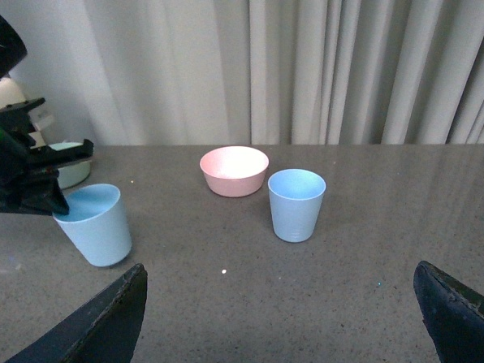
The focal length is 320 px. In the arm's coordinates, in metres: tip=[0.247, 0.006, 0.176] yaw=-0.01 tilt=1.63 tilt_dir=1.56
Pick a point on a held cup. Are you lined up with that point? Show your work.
Held cup: at (97, 223)
Going straight down, the gripper lands: below the image
Error right in the image ~ -0.184 m
Error up in the image ~ 0.226 m
Image right, in the arm's axes = (cos(yaw), sin(yaw)) = (cos(-0.01), sin(-0.01)) = (1.000, -0.010)
Image up, in the arm's axes = (-sin(yaw), cos(yaw)) = (0.010, 1.000)
Move = error right * image right + error up * image up = -0.184 * (1.000, -0.010) + 0.226 * (0.010, 1.000) = (-0.182, 0.228) m
Goal = tip + move = (0.247, 0.006) + (-0.182, 0.228) = (0.065, 0.234) m
Length of the move = sqrt((-0.182)**2 + 0.228**2) = 0.292 m
Lined up (within 0.02 m)? 0.292 >= 0.02, so no
